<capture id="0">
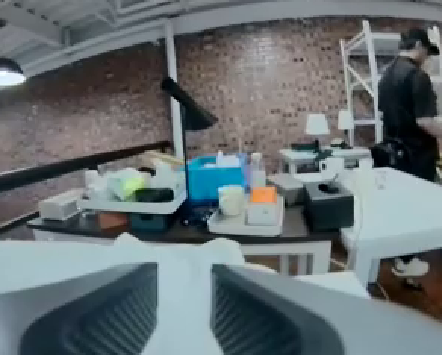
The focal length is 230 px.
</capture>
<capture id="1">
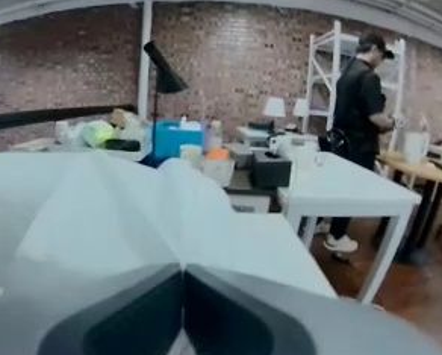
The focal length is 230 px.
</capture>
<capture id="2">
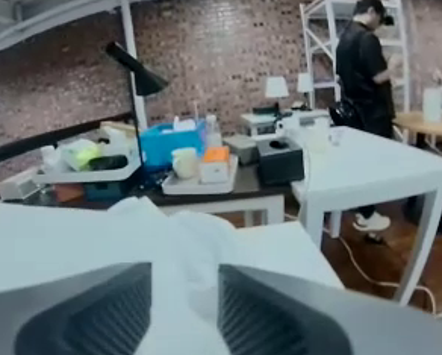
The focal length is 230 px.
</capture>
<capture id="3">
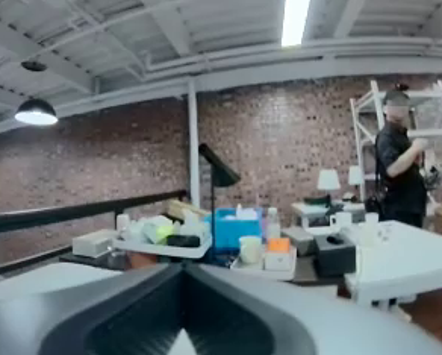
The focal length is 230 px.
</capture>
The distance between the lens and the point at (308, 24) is 2.49 metres.
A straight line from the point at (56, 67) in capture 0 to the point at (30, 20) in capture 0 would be 0.92 metres long.
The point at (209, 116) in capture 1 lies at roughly 2.84 metres from the camera.
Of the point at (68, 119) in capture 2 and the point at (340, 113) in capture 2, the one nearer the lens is the point at (340, 113) in capture 2.
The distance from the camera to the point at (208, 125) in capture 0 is 0.82 metres.
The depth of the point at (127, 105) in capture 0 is 2.85 metres.
